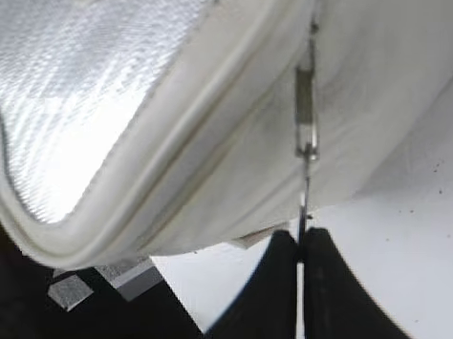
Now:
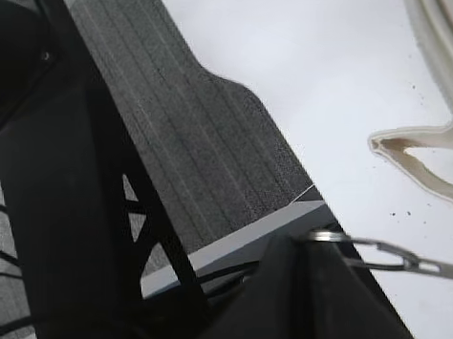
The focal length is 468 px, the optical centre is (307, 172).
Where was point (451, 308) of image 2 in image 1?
[161, 264]
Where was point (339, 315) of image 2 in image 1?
on the gripper
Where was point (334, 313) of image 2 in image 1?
on the gripper
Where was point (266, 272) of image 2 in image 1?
on the gripper
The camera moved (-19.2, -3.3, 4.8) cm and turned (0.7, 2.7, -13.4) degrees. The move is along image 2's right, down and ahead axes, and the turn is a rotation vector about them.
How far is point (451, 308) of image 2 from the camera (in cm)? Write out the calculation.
Match in image 1: (161, 264)
Lens distortion: small
With the camera's turn undone = (161, 264) rotated by (-0.7, -2.7, 13.4) degrees = (118, 232)
Shift in x = 118 - 451 = -333 px
Pixels from centre = 118 - 307 = -189 px
Depth = (focal length · move right - pixels from centre · move ahead) / shift = (468 · (-19.2) - (-189) · 4.8) / (-333) = (-8985.6 - (-907.2)) / (-333) = -8078.4 / (-333) = 24.3 cm
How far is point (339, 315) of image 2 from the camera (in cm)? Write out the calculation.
Match in image 1: it moves with the camera, so can't triangulate
Depth ≈ 8.1 cm
